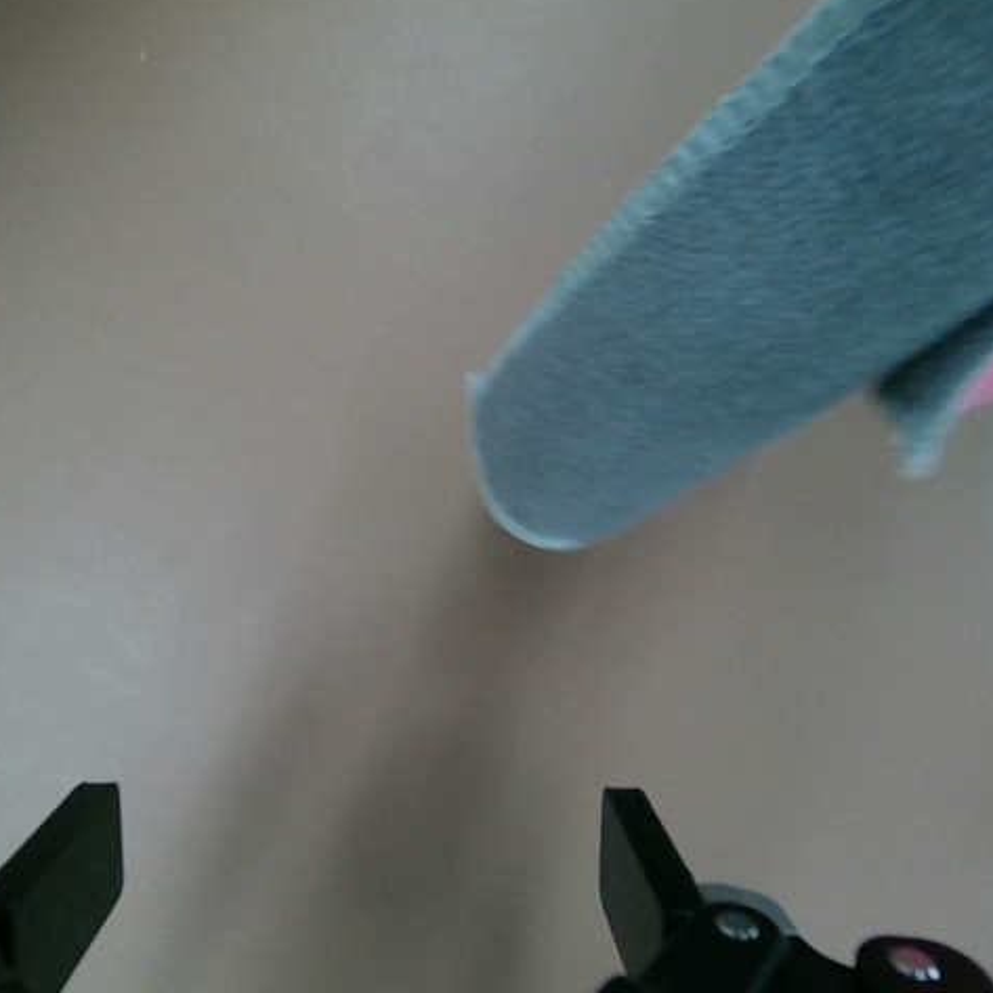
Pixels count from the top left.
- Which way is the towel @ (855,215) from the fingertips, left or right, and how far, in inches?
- Right: 3.6 inches.
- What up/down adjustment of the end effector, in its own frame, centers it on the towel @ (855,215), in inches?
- Up: 4.6 inches.
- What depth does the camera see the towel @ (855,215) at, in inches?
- About 5.9 inches.
